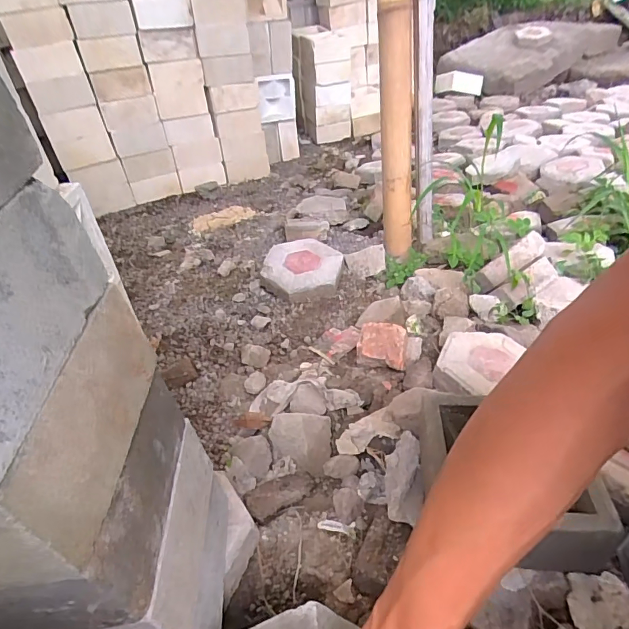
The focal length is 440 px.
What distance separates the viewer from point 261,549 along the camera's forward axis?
626 mm

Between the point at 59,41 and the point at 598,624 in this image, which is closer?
the point at 598,624

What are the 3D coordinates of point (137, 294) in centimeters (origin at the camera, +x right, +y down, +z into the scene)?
(-46.7, -5.2, 116.0)

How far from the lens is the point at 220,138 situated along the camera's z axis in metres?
1.680

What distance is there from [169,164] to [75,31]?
1.552 feet

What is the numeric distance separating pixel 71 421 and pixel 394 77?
1.045 metres

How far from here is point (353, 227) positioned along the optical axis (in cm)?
138.7

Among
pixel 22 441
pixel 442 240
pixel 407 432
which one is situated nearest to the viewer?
pixel 22 441

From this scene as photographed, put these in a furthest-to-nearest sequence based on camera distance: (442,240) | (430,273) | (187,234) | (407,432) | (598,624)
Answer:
(187,234) > (442,240) > (430,273) > (407,432) > (598,624)

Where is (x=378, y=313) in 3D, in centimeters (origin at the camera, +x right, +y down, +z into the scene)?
(13.7, -0.2, 94.6)

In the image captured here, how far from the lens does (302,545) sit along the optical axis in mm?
624

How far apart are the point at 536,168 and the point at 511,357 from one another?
116.9cm

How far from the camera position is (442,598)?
26.5 centimetres

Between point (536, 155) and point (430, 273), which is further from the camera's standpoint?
point (536, 155)

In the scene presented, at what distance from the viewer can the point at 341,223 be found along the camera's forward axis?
4.578 ft

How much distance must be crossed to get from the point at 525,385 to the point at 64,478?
0.287m

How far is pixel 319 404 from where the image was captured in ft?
2.598

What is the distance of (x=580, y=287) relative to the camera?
101.0 centimetres

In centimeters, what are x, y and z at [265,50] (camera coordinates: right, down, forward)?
(-18.9, -101.8, 169.1)

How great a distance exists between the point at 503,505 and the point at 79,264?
0.322m

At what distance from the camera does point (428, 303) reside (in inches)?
39.01

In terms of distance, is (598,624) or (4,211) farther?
(598,624)

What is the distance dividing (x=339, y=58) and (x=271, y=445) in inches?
80.01
